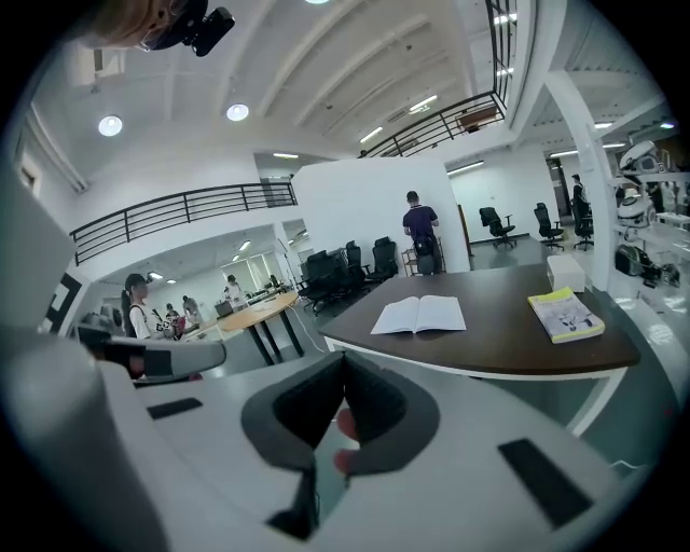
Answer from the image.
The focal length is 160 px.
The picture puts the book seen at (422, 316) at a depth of 62 cm.
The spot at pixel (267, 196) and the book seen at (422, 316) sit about 517 cm from each other.
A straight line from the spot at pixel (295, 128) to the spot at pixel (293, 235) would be 487 cm long.
